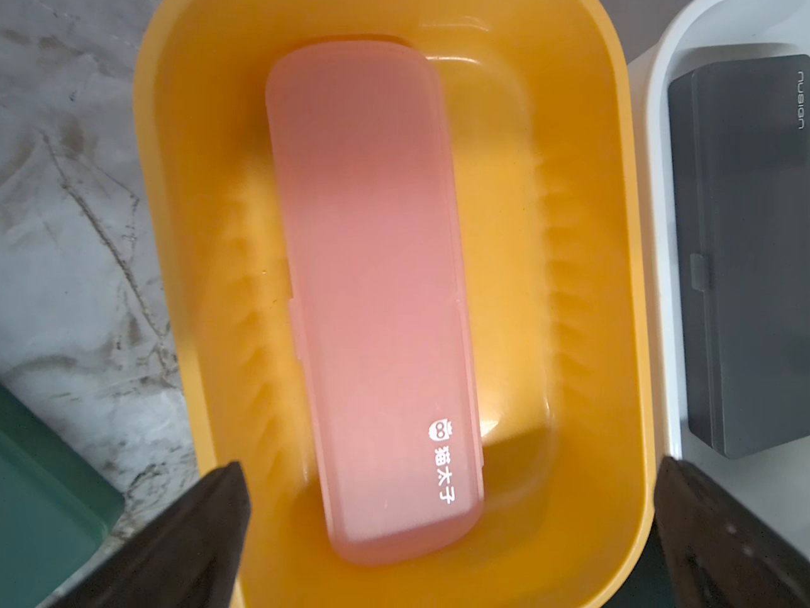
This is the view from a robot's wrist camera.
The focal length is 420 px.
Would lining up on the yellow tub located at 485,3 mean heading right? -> Yes.
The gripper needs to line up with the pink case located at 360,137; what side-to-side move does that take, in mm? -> Left 38 millimetres.
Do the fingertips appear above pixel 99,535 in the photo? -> Yes.
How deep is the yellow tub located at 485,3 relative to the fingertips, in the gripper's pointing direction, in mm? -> 120 millimetres.
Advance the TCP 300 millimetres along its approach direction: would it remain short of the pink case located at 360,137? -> No.
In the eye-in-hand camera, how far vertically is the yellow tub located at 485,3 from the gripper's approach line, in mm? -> Up 92 millimetres.
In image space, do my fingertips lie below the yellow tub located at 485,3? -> Yes.
